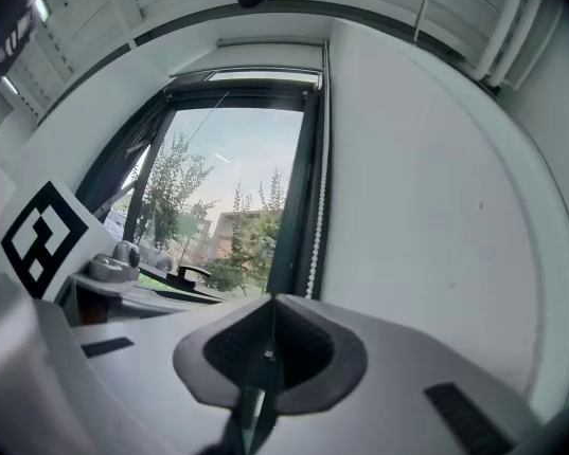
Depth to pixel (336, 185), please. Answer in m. 0.259 meters.
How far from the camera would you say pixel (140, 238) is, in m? 0.504 meters.
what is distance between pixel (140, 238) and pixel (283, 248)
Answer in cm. 61.4 centimeters.
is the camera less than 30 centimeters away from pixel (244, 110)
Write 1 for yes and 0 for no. 0
